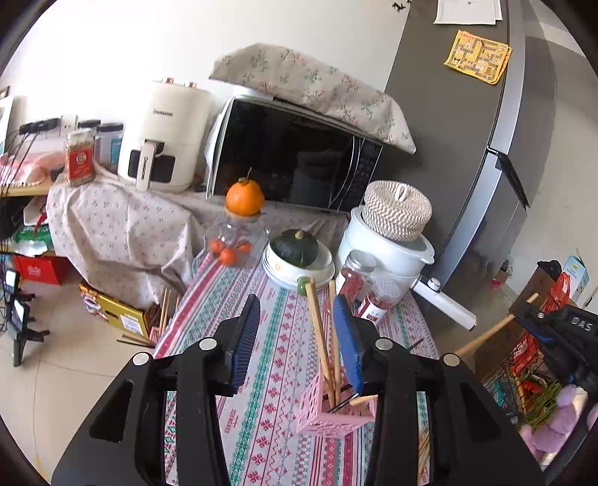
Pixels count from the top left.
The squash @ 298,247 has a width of 0.104 metres.
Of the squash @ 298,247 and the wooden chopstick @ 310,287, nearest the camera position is the wooden chopstick.
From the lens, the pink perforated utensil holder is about 0.215 metres away.
